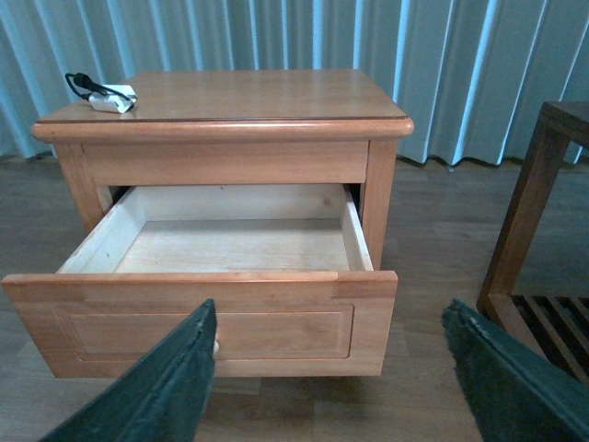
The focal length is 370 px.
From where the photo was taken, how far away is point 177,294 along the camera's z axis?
34.2 centimetres

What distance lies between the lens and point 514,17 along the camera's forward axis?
122.1 cm

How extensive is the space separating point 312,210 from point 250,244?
4.77 inches

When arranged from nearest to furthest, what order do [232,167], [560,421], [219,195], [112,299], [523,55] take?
[560,421], [112,299], [232,167], [219,195], [523,55]

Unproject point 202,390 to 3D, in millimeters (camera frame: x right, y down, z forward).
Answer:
(-23, 42, 92)

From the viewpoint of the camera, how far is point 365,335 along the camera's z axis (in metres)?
0.37

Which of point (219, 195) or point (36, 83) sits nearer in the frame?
point (219, 195)

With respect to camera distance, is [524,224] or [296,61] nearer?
[524,224]

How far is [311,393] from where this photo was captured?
2.198 ft

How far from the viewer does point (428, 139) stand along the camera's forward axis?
149.2cm

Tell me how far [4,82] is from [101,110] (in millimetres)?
1431

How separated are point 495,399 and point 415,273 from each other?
3.001 feet

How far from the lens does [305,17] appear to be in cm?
132.0

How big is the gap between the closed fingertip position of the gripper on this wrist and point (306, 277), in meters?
0.24

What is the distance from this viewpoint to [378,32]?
1.32 m

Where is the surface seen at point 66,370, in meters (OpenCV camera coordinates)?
(-0.254, 0.161, 0.402)

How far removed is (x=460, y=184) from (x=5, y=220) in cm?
161.3

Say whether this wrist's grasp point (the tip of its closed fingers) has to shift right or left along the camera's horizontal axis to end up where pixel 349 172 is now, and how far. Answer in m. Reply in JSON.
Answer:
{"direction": "right", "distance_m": 0.064}

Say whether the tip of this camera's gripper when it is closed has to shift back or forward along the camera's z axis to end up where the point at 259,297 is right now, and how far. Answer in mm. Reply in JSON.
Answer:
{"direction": "forward", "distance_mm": 244}

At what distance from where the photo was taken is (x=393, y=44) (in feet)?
4.33

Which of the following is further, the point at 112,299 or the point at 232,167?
the point at 232,167

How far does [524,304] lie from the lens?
0.79 metres

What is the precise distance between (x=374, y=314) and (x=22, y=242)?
1.17m

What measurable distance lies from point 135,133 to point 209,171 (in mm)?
100

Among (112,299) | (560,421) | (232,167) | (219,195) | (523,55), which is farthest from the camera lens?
(523,55)

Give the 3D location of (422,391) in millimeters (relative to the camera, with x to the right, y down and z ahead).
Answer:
(235, 307, 671)

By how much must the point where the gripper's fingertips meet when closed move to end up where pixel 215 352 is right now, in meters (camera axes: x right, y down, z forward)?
(-0.088, 0.104, 0.265)
